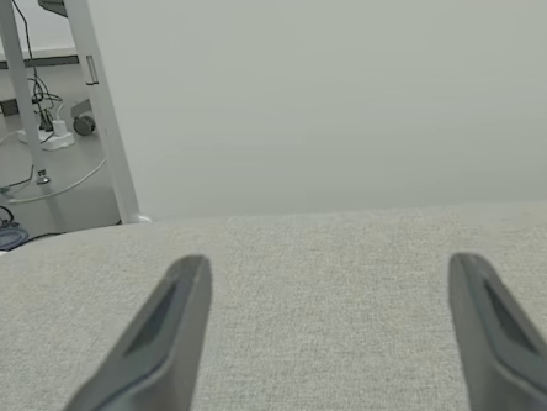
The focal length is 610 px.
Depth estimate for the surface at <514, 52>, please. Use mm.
About 644 millimetres.
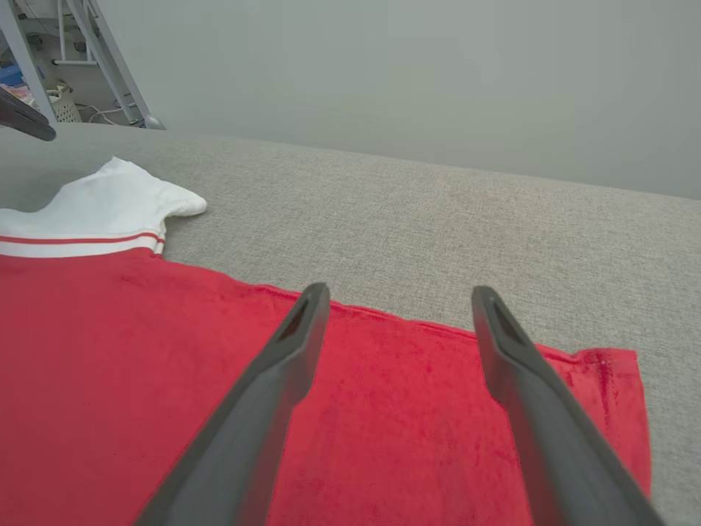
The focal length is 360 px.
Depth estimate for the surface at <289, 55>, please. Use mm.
About 539 millimetres.
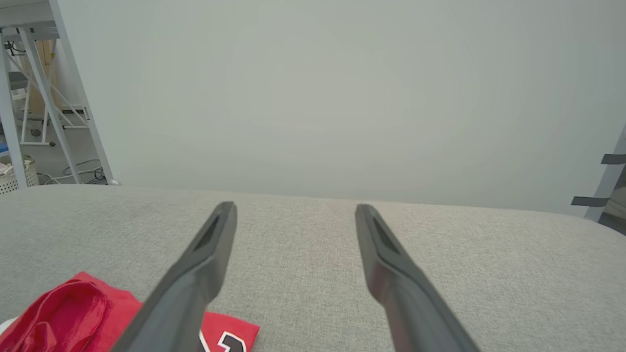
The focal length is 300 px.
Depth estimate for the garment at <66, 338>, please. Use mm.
About 199 millimetres.
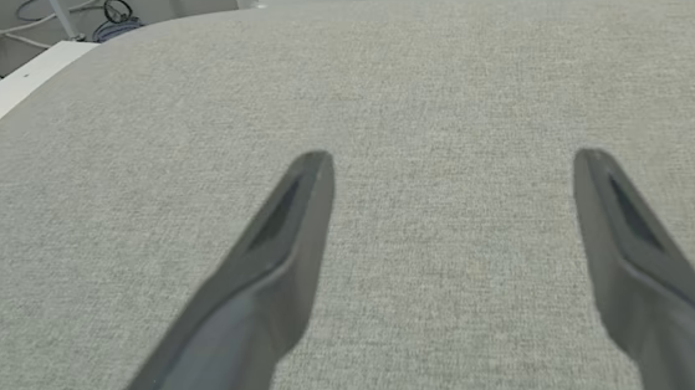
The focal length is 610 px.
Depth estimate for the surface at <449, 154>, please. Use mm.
About 276 millimetres.
